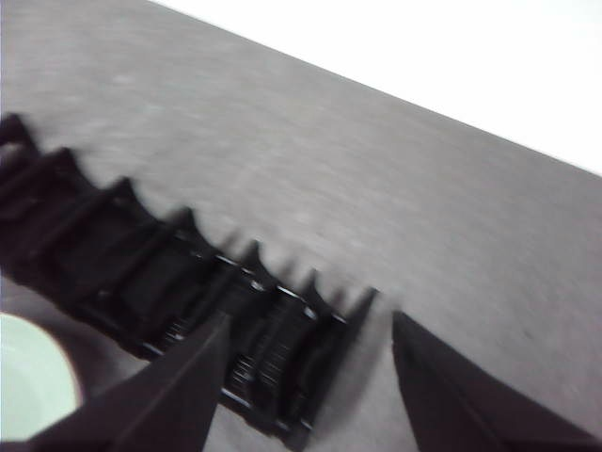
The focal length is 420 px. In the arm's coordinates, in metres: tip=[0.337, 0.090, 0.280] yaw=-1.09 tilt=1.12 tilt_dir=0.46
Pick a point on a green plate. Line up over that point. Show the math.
Green plate: at (33, 378)
Going straight down, the gripper lands: below the picture
Gap right in the picture ≈ -0.205 m
Gap up in the picture ≈ 0.078 m
Picture right, in the arm's axes = (cos(yaw), sin(yaw)) = (cos(-1.09), sin(-1.09)) = (0.462, -0.887)
Picture up, in the arm's axes = (-sin(yaw), cos(yaw)) = (0.887, 0.462)
Move = gap right · picture right + gap up · picture up = -0.205 · (0.462, -0.887) + 0.078 · (0.887, 0.462) = (-0.026, 0.218) m
New position = tip + move = (0.337, 0.090) + (-0.026, 0.218) = (0.311, 0.308) m
Distance to move = √((-0.026)² + 0.218²) = 0.220 m
Lined up already (within 0.02 m)? 0.220 ≥ 0.02, so no
